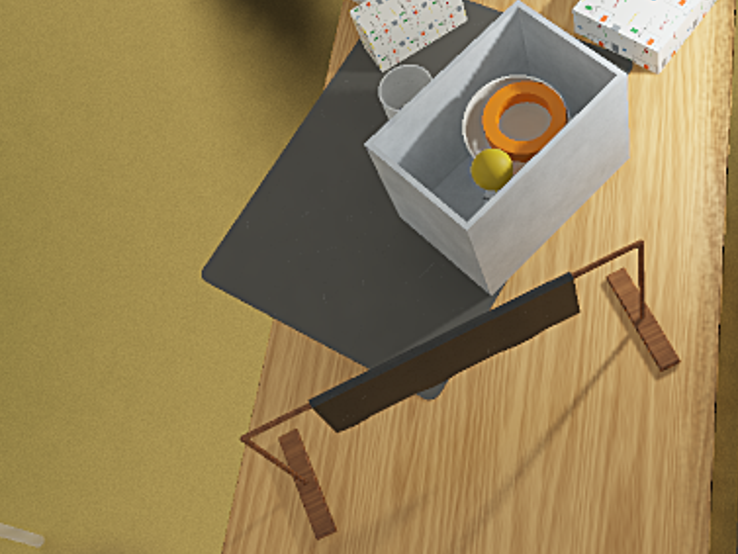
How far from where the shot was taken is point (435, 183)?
156.4 centimetres

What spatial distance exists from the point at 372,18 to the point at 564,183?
1.440ft

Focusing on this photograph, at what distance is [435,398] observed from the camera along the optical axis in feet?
4.735

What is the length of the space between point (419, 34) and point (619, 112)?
417 mm

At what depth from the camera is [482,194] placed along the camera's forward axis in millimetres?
1549

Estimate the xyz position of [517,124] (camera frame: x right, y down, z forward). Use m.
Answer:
(0.216, -0.220, 1.456)

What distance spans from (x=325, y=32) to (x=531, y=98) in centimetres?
156.9

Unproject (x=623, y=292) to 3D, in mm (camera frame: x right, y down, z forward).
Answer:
(362, 22, 1423)

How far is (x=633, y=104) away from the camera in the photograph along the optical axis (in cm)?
155.1

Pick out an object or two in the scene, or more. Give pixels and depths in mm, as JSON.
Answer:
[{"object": "ball", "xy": [492, 169], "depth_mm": 1329}]

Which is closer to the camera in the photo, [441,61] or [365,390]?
[365,390]

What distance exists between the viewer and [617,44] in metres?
1.570

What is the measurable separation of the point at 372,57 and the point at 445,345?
2.203ft

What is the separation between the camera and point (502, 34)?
1424mm

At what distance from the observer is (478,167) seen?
1.338 m

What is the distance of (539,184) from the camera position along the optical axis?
53.20 inches
